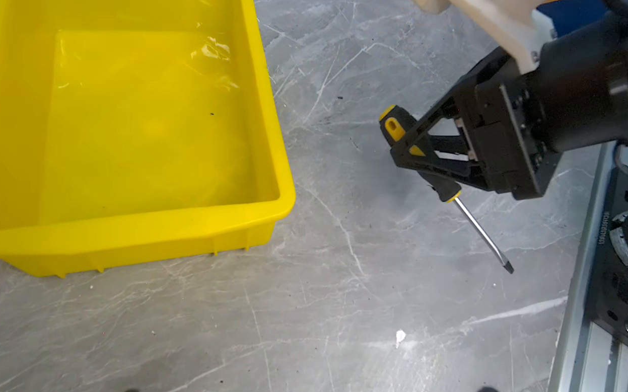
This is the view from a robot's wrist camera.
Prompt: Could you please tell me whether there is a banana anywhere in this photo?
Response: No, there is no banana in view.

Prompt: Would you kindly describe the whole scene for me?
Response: A black robotic gripper reaches in from the right, holding a screwdriver with a black and yellow handle over a grey marble-patterned surface. A bright yellow plastic bin sits at the upper left. A metal rail runs along the right edge of the view.

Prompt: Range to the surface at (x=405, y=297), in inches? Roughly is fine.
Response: 11

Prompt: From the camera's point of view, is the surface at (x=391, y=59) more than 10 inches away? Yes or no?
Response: yes

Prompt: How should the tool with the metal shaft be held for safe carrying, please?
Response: By the handle, tip pointing away from people.

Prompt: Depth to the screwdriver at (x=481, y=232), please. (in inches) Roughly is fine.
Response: 12

